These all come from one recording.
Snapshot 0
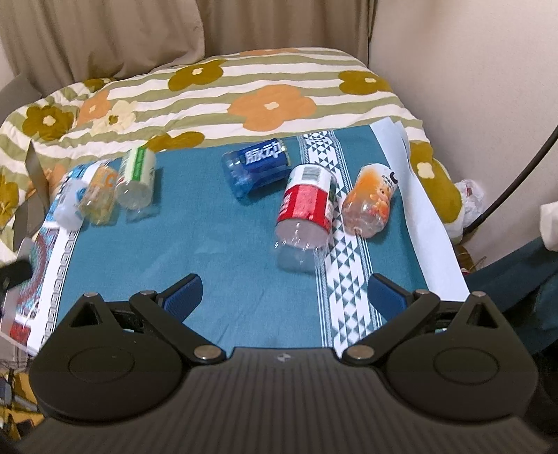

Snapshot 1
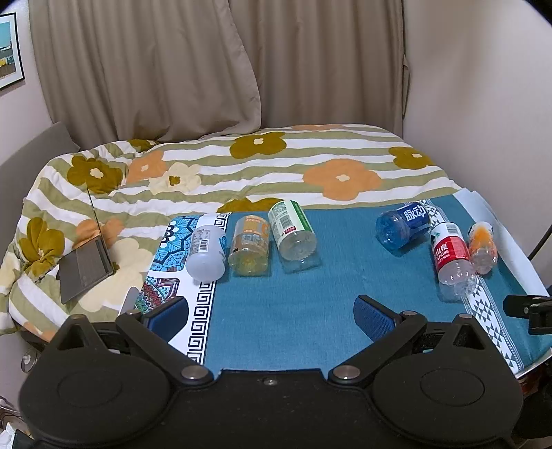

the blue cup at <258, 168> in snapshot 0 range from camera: 33 centimetres
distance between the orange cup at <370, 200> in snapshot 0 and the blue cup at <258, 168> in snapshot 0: 15 centimetres
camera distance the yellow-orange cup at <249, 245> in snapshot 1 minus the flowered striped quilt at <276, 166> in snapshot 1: -62 centimetres
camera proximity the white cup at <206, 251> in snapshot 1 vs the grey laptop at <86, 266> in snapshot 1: the white cup
